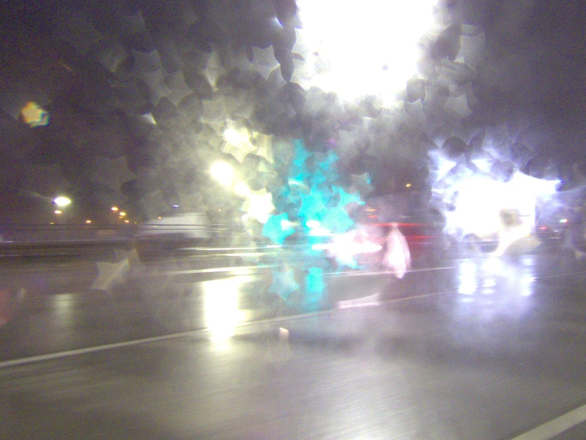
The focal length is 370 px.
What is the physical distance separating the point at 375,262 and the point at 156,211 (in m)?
10.1

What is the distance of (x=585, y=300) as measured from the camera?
263 inches

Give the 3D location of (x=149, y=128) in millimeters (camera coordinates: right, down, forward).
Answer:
(-4767, -2937, 12860)

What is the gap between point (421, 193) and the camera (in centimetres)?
3743

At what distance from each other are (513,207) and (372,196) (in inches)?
738

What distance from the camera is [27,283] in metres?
8.45

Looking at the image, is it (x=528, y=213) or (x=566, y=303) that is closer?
(x=566, y=303)

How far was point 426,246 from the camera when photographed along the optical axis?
1278 centimetres

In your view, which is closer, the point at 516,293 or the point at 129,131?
the point at 516,293

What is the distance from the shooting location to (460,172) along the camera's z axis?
19144 mm

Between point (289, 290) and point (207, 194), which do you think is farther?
point (207, 194)

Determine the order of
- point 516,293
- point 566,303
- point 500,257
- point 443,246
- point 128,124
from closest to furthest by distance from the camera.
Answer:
point 566,303 → point 516,293 → point 128,124 → point 443,246 → point 500,257

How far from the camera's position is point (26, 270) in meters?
9.60

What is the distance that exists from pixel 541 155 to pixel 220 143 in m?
23.9

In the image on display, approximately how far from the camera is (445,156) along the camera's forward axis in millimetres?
19132

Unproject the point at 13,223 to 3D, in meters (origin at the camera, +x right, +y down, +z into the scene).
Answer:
(-9.27, 0.10, 13.03)

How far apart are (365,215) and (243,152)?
1092 inches

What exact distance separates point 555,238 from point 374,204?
1840 centimetres

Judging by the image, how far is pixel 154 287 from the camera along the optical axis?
8143 millimetres

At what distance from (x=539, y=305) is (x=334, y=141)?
10.8m

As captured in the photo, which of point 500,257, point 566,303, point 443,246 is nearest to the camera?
point 566,303

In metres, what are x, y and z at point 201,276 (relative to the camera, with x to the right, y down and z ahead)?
(-2.29, 1.36, 9.52)

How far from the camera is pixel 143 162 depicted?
12.9m
